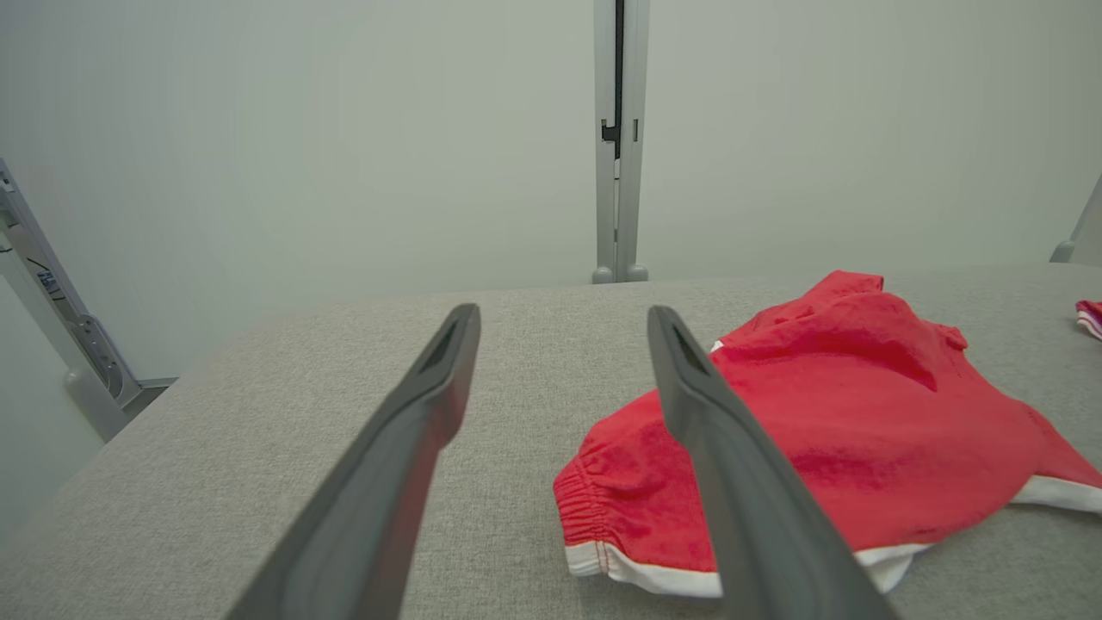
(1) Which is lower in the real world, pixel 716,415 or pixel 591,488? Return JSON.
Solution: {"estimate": "pixel 591,488"}
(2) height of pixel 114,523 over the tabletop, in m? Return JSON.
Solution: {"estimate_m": 0.000}
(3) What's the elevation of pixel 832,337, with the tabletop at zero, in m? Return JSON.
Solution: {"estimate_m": 0.042}
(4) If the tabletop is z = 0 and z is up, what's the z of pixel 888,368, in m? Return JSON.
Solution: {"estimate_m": 0.024}
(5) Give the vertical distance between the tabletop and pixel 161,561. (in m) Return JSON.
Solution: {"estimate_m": 0.000}
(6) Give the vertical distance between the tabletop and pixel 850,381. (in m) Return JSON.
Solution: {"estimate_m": 0.031}
